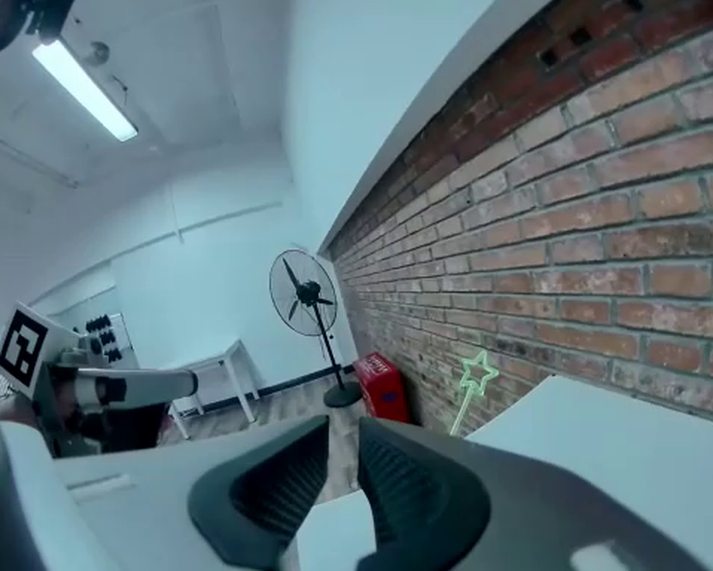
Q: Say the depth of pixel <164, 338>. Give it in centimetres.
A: Roughly 203.6 centimetres.
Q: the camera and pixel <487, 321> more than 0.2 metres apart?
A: Yes.
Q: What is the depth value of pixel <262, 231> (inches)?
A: Estimated at 94.8 inches.
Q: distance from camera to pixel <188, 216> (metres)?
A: Somewhere near 2.167 metres.
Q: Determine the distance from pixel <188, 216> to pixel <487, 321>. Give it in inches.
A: I get 115.2 inches.
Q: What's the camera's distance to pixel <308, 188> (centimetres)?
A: Roughly 180.6 centimetres from the viewpoint.
